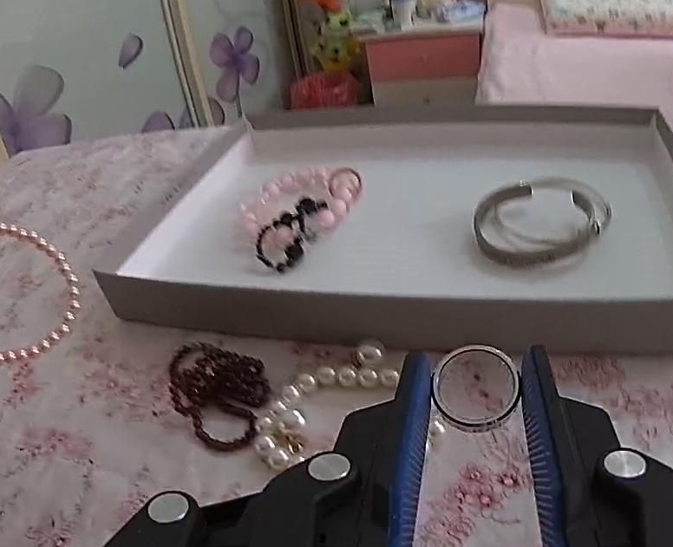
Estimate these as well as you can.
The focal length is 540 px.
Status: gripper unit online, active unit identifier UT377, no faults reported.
Where along the depth axis is the spot at column 298, row 433, counting from the camera? Roughly is fine.
Answer: 0.21 m
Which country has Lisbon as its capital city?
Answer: Portugal
i need the depth for the spot at column 429, row 211
Roughly is fine.
Answer: 0.32 m
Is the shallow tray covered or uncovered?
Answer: The shallow tray is uncovered.
Need depth of the shallow grey cardboard tray at pixel column 427, row 314 from the camera. Roughly is fine.
Answer: 0.22 m
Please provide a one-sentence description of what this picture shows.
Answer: A black and blue gripper holds a ring-shaped object above a floral cloth, on which lie beaded jewellery and a shallow grey tray containing bracelets, with a bedroom in the background.
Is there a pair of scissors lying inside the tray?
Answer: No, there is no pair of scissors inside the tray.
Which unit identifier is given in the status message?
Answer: UT377
